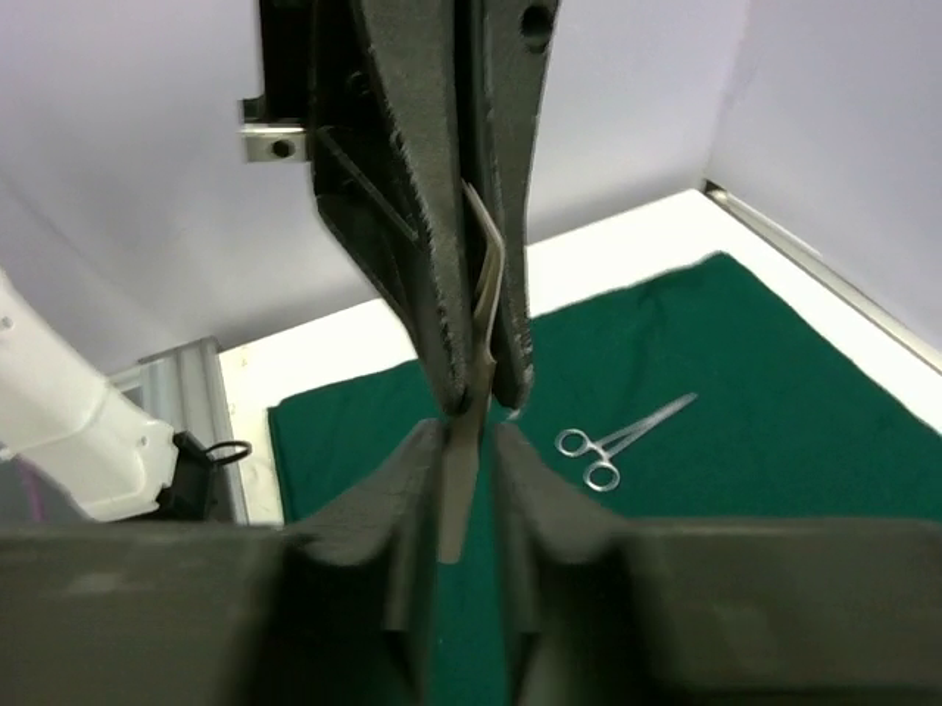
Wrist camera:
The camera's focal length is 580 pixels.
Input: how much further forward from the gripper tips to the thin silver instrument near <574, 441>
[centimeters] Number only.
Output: 21.9
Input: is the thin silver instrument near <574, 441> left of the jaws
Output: no
